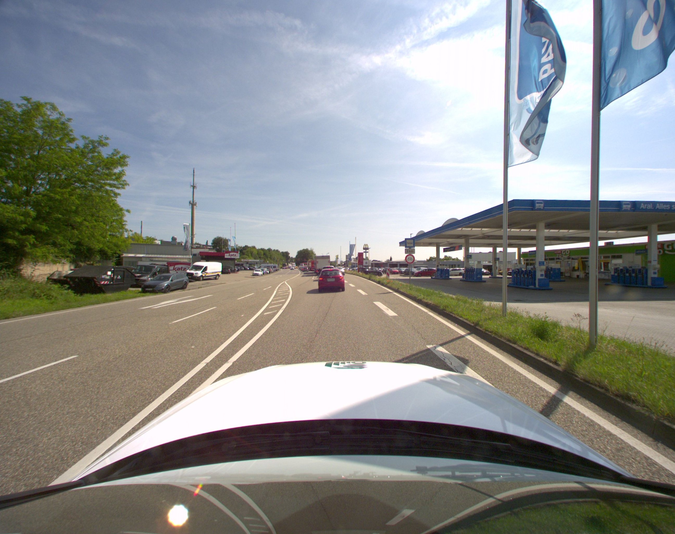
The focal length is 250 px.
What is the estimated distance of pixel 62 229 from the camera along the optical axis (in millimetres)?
18020

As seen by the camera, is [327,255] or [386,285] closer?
[386,285]

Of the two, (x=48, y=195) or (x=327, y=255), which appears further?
(x=327, y=255)

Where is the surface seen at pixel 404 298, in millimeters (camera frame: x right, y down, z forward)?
(2836, 1469, 11573)

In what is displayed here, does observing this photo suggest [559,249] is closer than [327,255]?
Yes

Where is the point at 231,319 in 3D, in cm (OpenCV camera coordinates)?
(-360, 171, 817)

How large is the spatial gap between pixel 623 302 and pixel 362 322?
13551mm

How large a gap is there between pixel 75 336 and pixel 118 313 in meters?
4.37

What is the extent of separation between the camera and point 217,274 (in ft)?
123

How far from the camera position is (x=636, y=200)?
15.4 meters

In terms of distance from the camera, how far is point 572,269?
3275cm

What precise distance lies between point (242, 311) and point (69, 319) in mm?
6354

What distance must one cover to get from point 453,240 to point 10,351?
3684 centimetres

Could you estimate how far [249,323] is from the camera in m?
7.33

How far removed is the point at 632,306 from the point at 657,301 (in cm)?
300

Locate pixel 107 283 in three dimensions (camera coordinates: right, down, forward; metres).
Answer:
(-16.47, 1.23, 17.74)

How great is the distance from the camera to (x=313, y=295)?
46.5 ft

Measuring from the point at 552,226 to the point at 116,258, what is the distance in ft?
174

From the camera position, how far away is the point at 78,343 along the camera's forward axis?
19.5 ft

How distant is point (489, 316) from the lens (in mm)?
6175

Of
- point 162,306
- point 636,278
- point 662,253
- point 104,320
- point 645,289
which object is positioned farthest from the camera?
point 662,253

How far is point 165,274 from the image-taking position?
21.4 meters

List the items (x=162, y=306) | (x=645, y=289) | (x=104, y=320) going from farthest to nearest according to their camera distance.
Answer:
(x=645, y=289) > (x=162, y=306) > (x=104, y=320)
